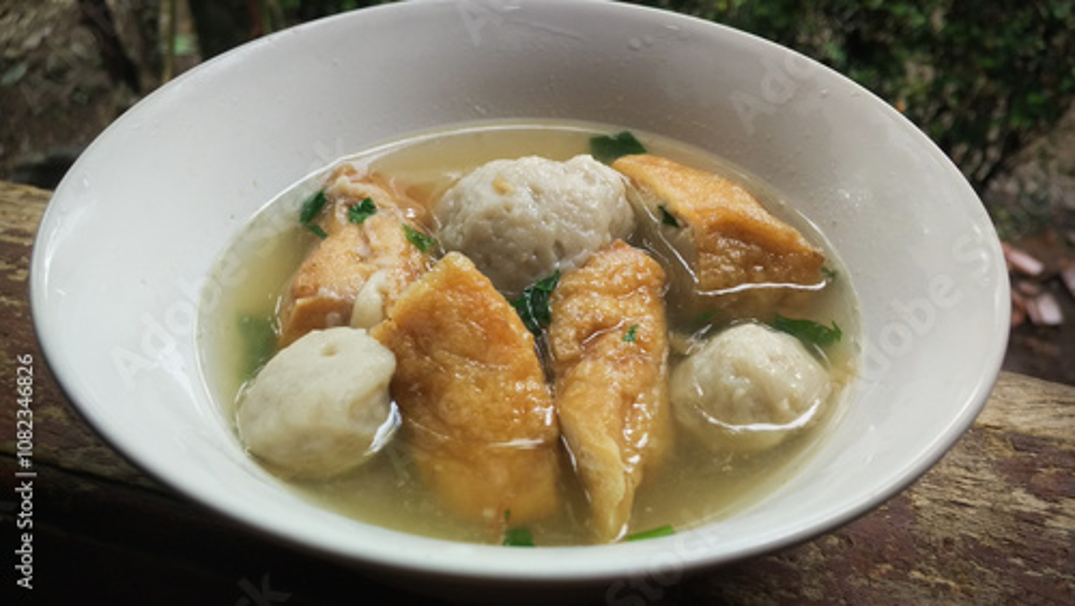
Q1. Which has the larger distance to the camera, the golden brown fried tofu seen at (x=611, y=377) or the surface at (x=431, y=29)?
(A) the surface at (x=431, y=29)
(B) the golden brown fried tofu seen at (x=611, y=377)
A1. (A)

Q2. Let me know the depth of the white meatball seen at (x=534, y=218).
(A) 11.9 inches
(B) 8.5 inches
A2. (A)

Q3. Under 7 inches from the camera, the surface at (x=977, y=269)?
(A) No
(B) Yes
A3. (A)

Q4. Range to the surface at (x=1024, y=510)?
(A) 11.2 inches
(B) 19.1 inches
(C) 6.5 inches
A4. (A)

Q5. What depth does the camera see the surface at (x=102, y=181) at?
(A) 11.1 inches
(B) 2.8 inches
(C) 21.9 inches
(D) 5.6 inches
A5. (A)

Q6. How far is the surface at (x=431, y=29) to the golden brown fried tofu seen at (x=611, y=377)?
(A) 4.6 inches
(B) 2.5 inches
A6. (A)

